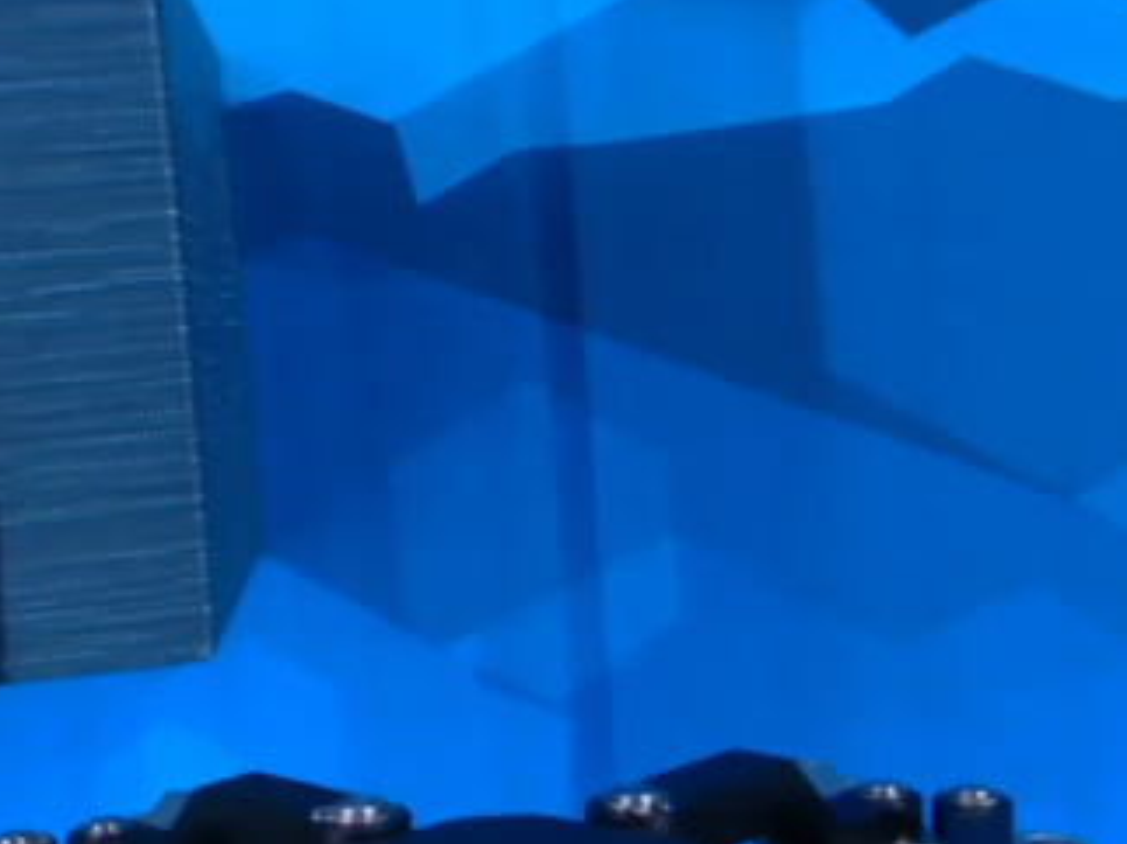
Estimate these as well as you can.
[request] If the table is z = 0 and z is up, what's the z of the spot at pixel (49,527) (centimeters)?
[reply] 14 centimetres
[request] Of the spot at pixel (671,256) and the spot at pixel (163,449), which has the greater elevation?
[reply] the spot at pixel (163,449)
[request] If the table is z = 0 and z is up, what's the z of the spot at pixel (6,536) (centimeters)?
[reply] 15 centimetres
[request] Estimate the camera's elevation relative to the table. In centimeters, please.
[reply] 44 centimetres
